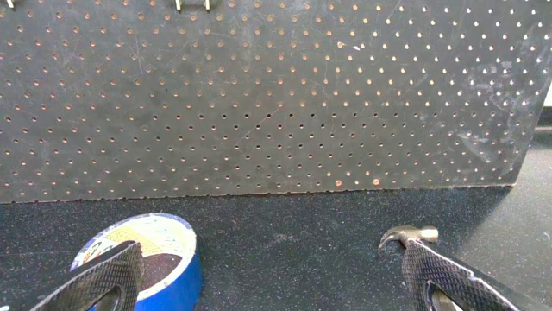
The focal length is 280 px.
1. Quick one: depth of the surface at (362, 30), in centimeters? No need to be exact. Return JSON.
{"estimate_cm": 31}
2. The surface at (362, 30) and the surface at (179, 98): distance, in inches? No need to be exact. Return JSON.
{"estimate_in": 9}
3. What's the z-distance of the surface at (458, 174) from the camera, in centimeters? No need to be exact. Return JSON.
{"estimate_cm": 40}
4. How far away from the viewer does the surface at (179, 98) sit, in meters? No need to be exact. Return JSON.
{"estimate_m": 0.33}
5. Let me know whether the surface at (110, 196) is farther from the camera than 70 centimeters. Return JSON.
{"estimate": false}
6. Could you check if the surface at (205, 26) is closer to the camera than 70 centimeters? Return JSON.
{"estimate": true}
